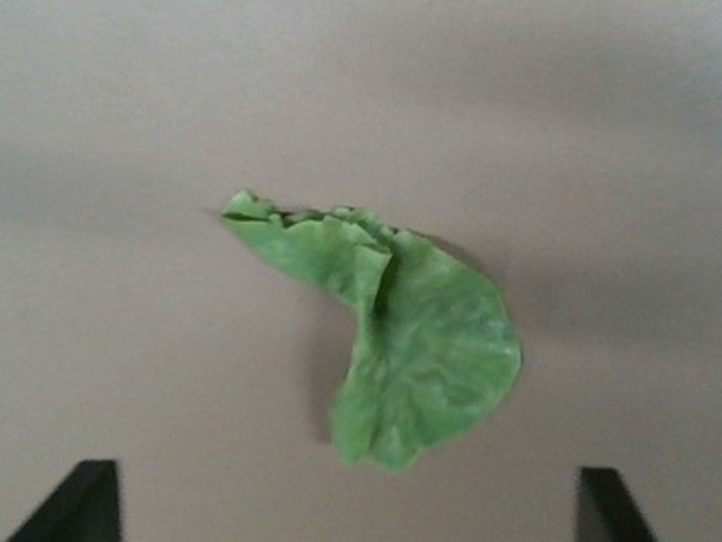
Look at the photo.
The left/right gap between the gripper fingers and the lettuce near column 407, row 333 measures 1.3cm right.
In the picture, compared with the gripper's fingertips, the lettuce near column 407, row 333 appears higher.
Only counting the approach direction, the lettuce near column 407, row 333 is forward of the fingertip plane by 18.1cm.
